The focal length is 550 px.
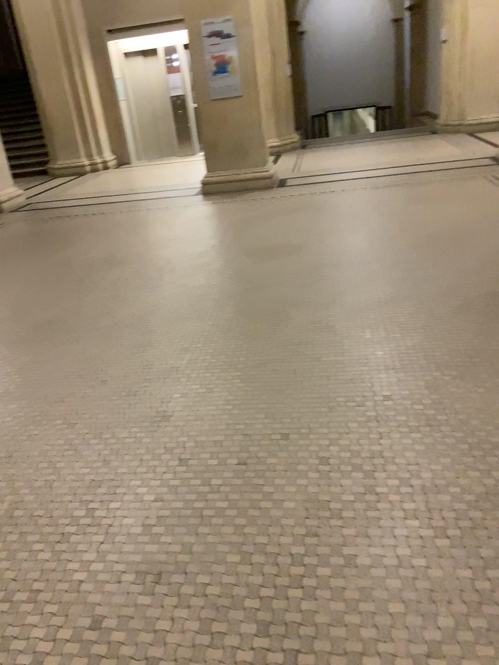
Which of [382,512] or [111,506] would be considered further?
[111,506]

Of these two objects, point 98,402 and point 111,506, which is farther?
point 98,402

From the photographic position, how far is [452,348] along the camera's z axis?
9.02 feet

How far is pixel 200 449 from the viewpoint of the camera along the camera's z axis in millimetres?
2232

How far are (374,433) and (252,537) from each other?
70 centimetres

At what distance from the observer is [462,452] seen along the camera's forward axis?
203 cm

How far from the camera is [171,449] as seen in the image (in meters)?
2.25

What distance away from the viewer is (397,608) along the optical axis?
148 cm

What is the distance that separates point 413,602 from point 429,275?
259 cm

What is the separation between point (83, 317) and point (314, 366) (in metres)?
1.80

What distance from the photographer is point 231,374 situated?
9.10 ft

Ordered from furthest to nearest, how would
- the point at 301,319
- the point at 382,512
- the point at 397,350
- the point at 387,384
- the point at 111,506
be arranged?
1. the point at 301,319
2. the point at 397,350
3. the point at 387,384
4. the point at 111,506
5. the point at 382,512

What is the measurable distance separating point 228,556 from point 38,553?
63 centimetres

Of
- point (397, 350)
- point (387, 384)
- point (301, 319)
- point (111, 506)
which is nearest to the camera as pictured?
point (111, 506)

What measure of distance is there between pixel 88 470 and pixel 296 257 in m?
2.71

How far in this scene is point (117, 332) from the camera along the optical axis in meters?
3.45

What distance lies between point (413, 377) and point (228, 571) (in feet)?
4.32

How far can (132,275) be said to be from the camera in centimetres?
451

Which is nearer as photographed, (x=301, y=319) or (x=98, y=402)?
(x=98, y=402)

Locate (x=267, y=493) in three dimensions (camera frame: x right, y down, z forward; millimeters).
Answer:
(69, 598, 1952)

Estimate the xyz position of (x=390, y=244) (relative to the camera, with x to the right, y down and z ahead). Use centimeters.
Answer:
(114, -65, 443)

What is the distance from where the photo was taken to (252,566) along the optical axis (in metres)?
1.66

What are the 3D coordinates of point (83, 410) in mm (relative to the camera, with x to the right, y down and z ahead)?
(-784, 404, 2609)
